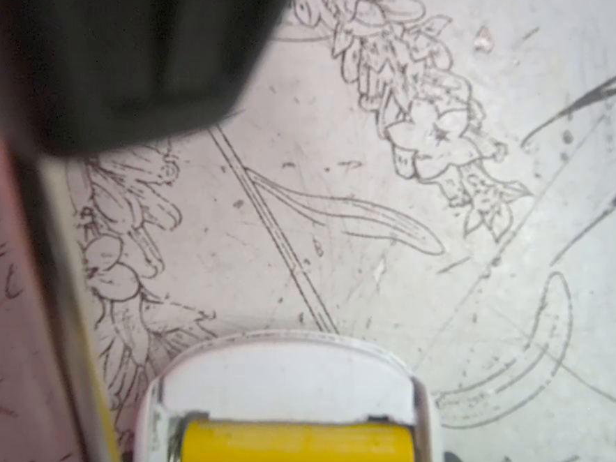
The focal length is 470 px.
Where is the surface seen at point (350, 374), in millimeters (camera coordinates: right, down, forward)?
(8, 25, 90)

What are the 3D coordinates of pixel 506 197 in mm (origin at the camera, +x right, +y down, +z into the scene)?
(45, -7, 109)

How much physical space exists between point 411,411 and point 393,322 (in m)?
0.020

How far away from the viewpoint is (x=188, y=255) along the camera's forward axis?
4.13 inches

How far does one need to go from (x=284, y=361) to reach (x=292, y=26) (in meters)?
0.073

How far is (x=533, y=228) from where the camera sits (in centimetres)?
10.8

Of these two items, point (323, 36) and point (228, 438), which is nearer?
point (228, 438)

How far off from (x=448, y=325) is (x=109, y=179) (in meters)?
0.082

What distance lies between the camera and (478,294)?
10.6 cm

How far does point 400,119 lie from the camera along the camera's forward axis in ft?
0.361

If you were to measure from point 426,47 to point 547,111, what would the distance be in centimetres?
3.1

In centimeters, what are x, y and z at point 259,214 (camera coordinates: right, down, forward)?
(-1.1, -0.4, 10.7)

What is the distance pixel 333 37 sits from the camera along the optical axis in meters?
0.112

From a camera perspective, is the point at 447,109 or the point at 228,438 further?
the point at 447,109

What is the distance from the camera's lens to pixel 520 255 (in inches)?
4.22

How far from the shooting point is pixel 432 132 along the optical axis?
0.110m

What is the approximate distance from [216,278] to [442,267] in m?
0.050

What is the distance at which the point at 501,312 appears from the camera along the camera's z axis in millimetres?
106

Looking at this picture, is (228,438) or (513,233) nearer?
(228,438)

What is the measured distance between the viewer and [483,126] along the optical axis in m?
0.111

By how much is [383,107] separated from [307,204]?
2.8 centimetres
